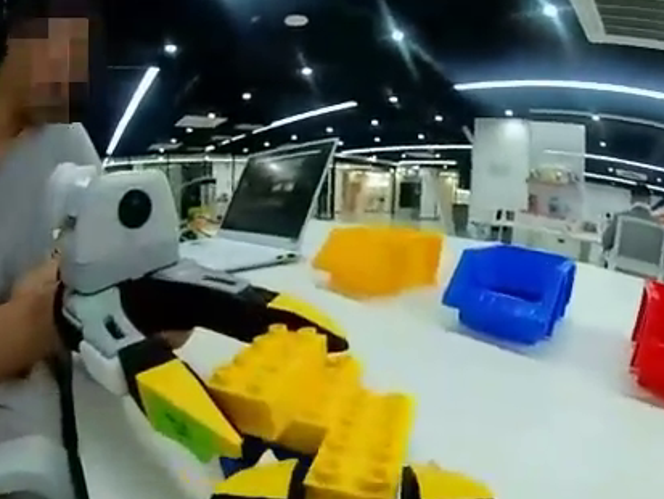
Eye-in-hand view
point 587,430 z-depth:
14.9 cm.
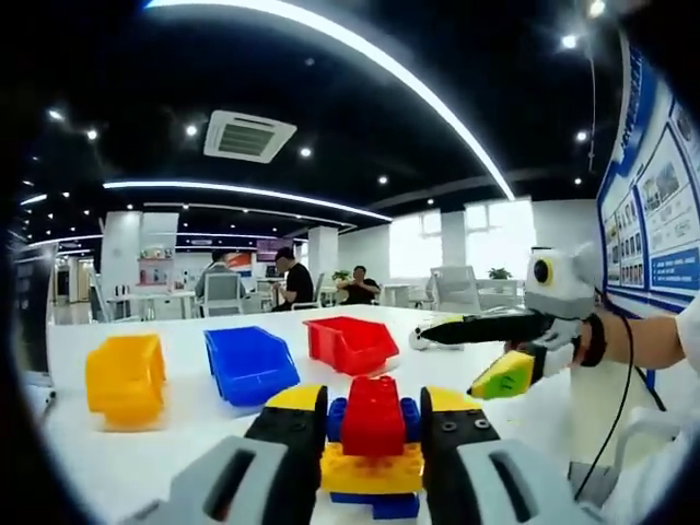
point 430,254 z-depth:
531.5 cm.
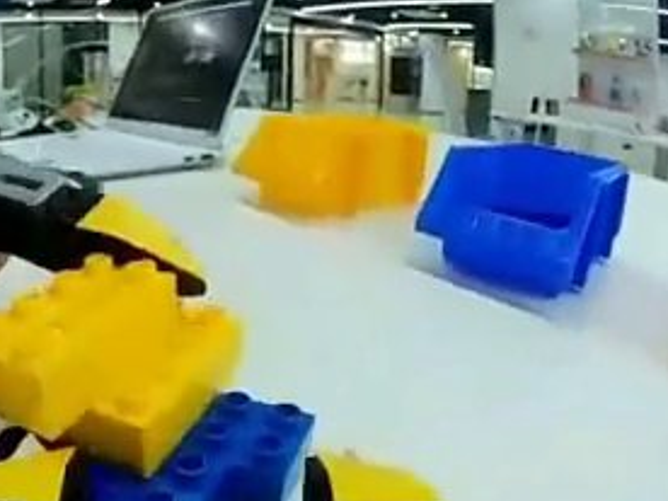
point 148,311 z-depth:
13.1 cm.
